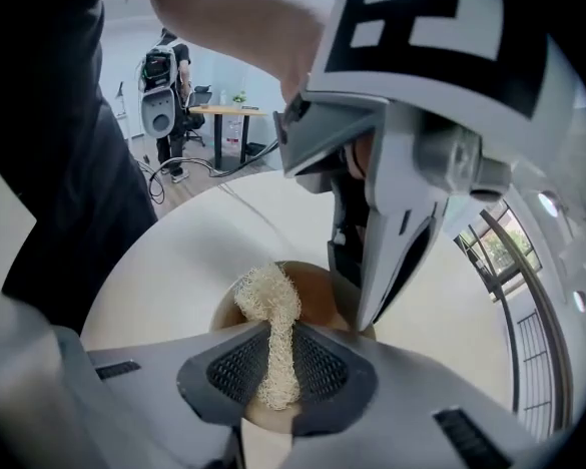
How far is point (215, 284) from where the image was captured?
0.15 metres

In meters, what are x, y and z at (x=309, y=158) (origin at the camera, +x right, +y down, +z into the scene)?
(0.009, -0.040, 0.076)

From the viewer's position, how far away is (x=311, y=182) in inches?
4.78

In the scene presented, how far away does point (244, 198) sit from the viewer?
0.26 metres

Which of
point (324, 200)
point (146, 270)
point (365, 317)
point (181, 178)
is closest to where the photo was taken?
point (365, 317)

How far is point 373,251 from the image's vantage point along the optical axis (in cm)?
7.3

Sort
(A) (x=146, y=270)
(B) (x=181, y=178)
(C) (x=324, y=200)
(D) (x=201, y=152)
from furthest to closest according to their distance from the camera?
(D) (x=201, y=152)
(B) (x=181, y=178)
(C) (x=324, y=200)
(A) (x=146, y=270)

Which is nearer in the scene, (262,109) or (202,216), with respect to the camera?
(202,216)

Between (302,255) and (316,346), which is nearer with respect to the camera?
(316,346)

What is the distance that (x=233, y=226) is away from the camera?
0.21 meters

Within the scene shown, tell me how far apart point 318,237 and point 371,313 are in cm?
15.0

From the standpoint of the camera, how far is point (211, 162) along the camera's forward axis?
6.571 ft

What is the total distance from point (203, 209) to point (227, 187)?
0.245 feet

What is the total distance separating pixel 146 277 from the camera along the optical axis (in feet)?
0.41

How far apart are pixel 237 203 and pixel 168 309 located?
18.6cm

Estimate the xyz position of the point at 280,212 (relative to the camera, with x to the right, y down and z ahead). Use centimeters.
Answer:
(-2.0, -3.7, 25.6)

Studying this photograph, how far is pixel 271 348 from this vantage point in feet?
0.25

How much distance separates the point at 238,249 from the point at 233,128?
2660 mm

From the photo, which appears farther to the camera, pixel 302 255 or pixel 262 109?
pixel 262 109

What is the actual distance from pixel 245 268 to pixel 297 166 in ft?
0.43

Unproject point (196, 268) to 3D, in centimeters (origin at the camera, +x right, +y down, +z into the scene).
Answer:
(-11.2, 3.8, 15.3)

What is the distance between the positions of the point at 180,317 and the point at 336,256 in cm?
15.7

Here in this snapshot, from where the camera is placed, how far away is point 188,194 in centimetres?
152.5
